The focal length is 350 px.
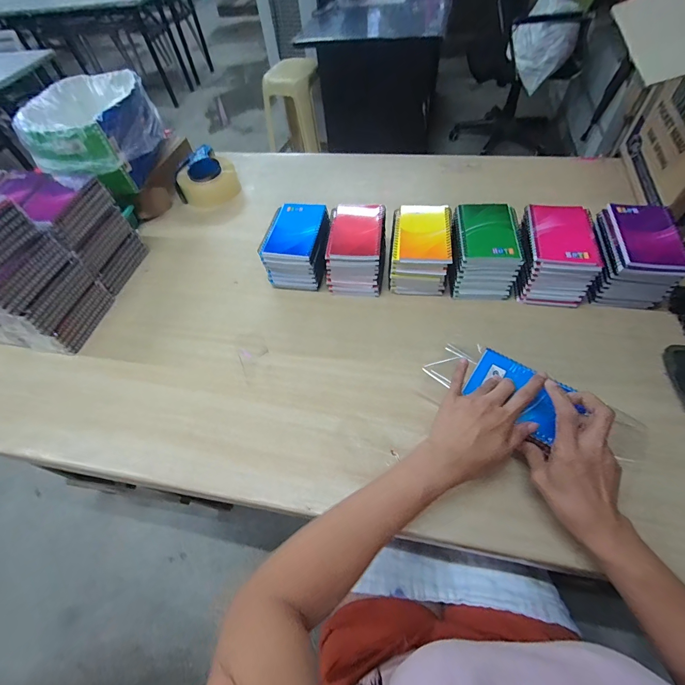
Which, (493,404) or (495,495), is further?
(495,495)

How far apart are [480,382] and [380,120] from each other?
212.0 cm

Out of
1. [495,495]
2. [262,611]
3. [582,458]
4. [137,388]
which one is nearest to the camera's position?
[262,611]

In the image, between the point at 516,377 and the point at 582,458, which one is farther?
the point at 516,377

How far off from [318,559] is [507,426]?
23.5 centimetres

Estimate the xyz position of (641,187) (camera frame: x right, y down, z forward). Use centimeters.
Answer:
(60.7, -31.4, 71.7)

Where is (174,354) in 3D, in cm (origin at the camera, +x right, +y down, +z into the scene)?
(-28.1, 1.9, 59.1)

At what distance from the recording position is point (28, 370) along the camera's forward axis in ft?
2.02

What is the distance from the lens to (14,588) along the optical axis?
1.31 m

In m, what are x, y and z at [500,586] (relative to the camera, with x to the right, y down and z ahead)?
(0.223, 0.345, 0.499)

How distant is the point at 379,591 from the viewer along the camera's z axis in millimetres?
501

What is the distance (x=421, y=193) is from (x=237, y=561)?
1.35 meters

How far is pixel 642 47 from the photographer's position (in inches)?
22.19

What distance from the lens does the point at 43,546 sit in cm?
138.5

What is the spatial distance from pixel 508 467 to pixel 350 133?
2.34 metres

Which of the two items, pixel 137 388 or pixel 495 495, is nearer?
pixel 495 495

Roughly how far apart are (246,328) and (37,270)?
33.4 centimetres

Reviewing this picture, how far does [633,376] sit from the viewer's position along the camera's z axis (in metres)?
0.52

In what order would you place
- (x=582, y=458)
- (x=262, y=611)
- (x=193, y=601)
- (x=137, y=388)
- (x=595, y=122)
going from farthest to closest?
(x=595, y=122) → (x=193, y=601) → (x=137, y=388) → (x=582, y=458) → (x=262, y=611)

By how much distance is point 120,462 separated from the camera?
0.50 meters

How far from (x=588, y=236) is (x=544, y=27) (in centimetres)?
237.1

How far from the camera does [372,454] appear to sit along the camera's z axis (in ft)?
1.56

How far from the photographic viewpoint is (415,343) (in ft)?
1.87
